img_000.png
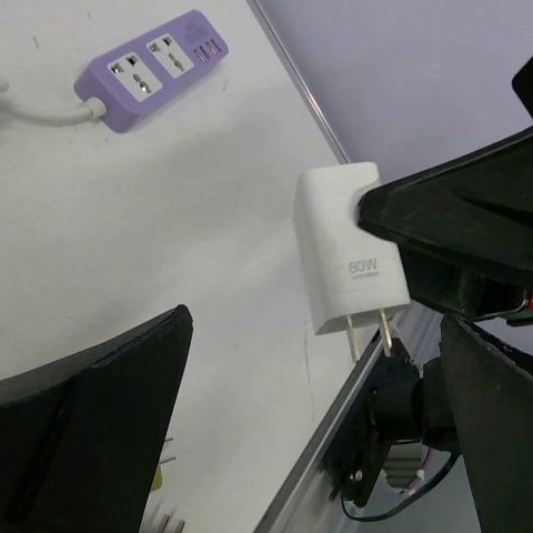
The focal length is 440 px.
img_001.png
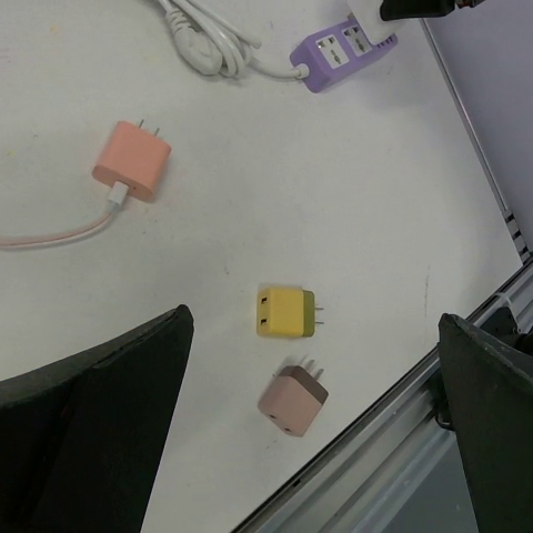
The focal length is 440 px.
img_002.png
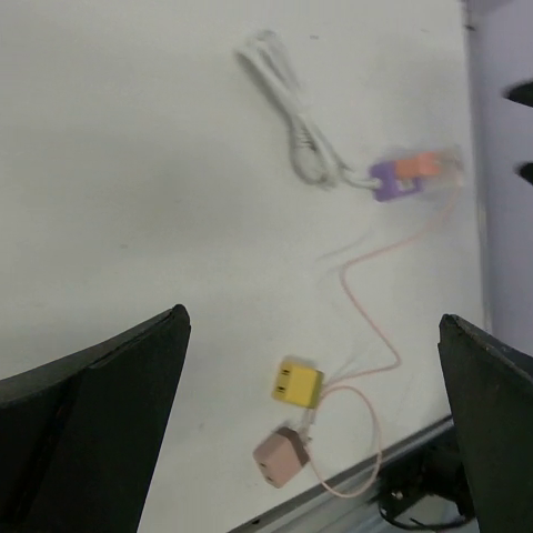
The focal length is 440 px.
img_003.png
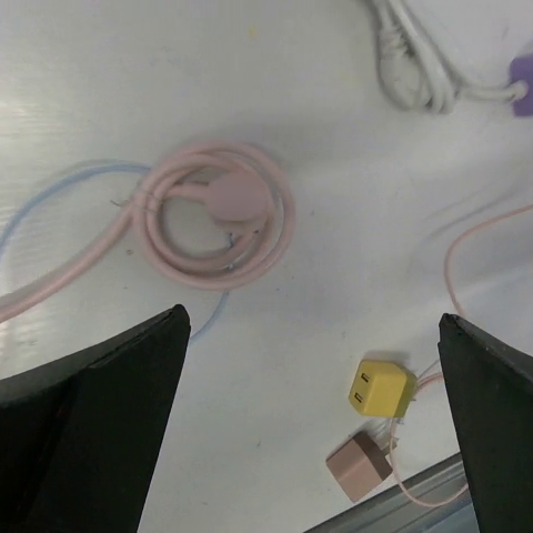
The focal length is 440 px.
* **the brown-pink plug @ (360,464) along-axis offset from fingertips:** 2.4 cm
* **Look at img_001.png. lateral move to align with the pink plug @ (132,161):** 14.2 cm to the left
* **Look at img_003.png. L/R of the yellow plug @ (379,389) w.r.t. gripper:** right
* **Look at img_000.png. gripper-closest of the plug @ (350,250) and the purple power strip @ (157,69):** the plug
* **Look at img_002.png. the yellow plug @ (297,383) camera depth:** 45.5 cm
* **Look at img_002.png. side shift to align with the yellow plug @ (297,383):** 3.1 cm to the left
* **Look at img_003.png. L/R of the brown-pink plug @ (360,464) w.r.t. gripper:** right
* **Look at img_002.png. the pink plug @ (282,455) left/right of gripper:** left
